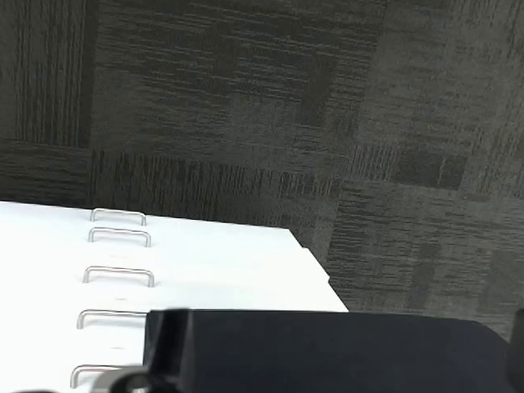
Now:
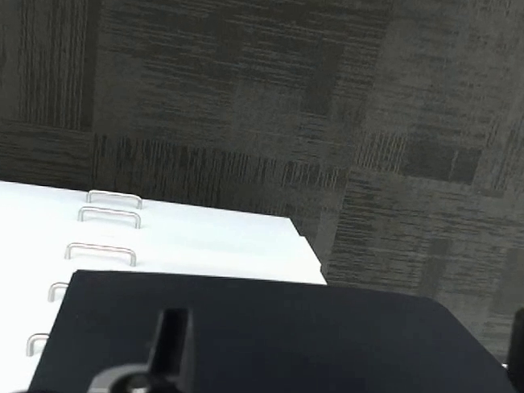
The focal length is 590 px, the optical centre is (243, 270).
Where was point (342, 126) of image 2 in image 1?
[335, 136]
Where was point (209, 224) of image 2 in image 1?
[215, 239]
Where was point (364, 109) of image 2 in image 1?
[356, 120]
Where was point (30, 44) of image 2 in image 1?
[26, 62]
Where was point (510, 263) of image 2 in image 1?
[495, 264]
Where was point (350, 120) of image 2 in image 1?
[343, 131]
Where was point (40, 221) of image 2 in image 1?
[50, 243]
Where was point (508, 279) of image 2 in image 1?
[493, 279]
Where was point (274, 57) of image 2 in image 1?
[270, 71]
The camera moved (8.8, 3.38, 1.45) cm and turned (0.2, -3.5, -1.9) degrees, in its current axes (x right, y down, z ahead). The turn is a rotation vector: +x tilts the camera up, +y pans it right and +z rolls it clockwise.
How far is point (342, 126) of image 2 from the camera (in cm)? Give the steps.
Match in image 1: (335, 136)
Lens distortion: small
Without the rotation = (335, 136) rotated by (-0.2, 3.5, 1.9) degrees = (377, 140)
Disparity in x = 377 − 342 = 35 px
Pixels from centre = 377 − 243 = 134 px
Depth = (focal length × move right − pixels from centre × move ahead) / disparity = (590 × 8.8 − 134 × 1.45) / 35 = (5192 − 194.3) / 35 = 4997.7 / 35 = 142.8 cm
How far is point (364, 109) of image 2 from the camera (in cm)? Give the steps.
Match in image 1: (356, 120)
Lens distortion: small
Without the rotation = (356, 120) rotated by (-0.2, 3.5, 1.9) degrees = (399, 125)
Disparity in x = 399 − 364 = 35 px
Pixels from centre = 399 − 243 = 156 px
Depth = (focal length × move right − pixels from centre × move ahead) / disparity = (590 × 8.8 − 156 × 1.45) / 35 = (5192 − 226.2) / 35 = 4965.8 / 35 = 141.9 cm
